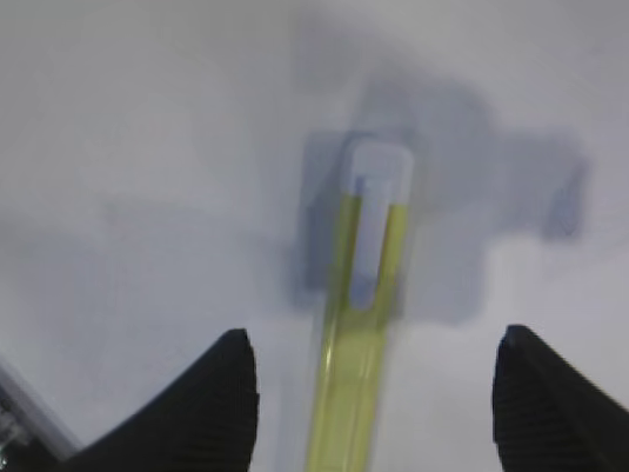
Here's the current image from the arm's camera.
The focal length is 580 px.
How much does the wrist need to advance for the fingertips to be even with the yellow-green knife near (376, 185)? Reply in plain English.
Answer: Along the gripper's pointing direction, the yellow-green knife near (376, 185) lies ahead of the fingertips by 0.014 m.
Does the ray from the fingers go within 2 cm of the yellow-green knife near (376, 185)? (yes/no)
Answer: No.
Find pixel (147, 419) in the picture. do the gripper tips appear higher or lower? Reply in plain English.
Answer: In the picture, the gripper tips appear higher than pixel (147, 419).
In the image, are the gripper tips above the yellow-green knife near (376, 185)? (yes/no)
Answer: No.
